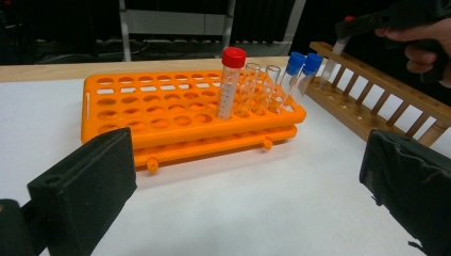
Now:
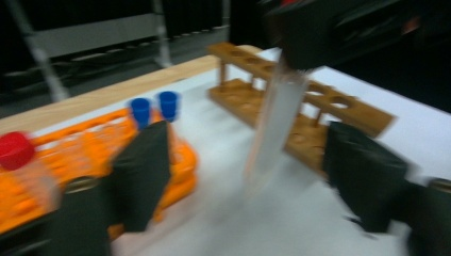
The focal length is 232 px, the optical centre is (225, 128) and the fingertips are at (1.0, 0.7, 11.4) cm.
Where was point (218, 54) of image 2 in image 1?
[317, 49]
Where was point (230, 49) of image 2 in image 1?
[327, 46]
